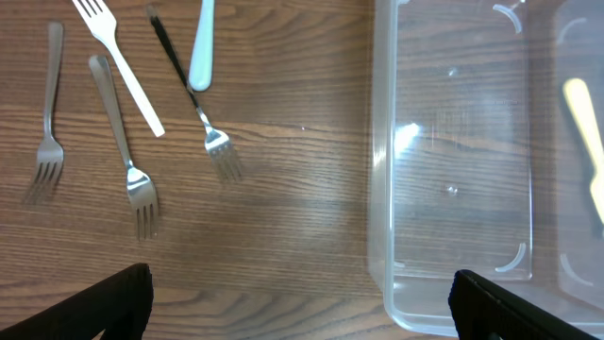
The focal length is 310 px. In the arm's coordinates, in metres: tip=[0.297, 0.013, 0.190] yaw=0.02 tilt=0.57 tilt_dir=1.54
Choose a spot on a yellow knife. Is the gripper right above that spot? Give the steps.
Yellow knife: at (576, 90)
Spot straight below the gripper: (295, 230)
Gap right in the picture ~ 0.286 m
Gap up in the picture ~ 0.142 m
Picture right, in the arm's axes = (cos(yaw), sin(yaw)) = (cos(0.02), sin(0.02)) = (1.000, 0.020)
Picture up, in the arm's axes = (-sin(yaw), cos(yaw)) = (-0.020, 1.000)
Move = gap right * picture right + gap up * picture up = 0.286 * (1.000, 0.020) + 0.142 * (-0.020, 1.000) = (0.283, 0.148) m
Goal = tip + move = (0.297, 0.013) + (0.283, 0.148) = (0.580, 0.161) m
Distance to move = sqrt(0.283**2 + 0.148**2) = 0.319 m
Lined up (within 0.02 m)? 0.319 >= 0.02, so no
